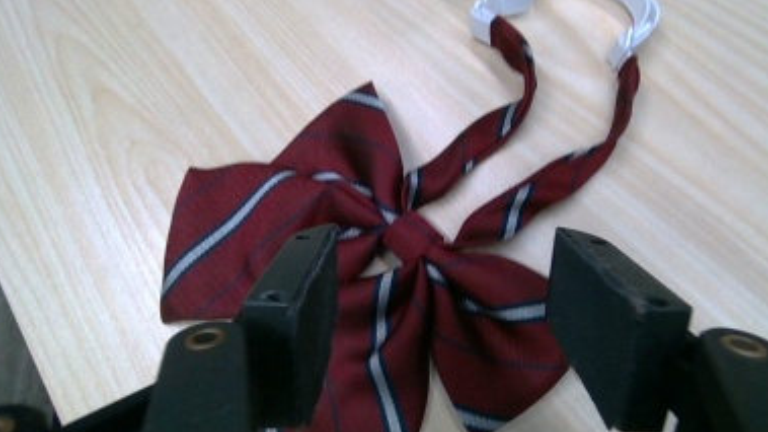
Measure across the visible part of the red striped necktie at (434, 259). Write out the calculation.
Real size ≈ 12.7 cm
Edge pixels: (352, 94), (512, 416)
Size in the image = √((512 − 352)² + (416 − 94)²) = 360 px
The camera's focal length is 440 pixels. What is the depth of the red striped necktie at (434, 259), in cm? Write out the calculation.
Distance from the camera = focal length × real size ÷ size in the image = 440 × 12.7 ÷ 360 = 15.5 cm
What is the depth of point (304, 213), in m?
0.156
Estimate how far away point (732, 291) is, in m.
0.149
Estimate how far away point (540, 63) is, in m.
0.187
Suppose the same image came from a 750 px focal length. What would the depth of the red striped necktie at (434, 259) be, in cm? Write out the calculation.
Distance from the camera = focal length × real size ÷ size in the image = 750 × 12.7 ÷ 360 = 26.5 cm
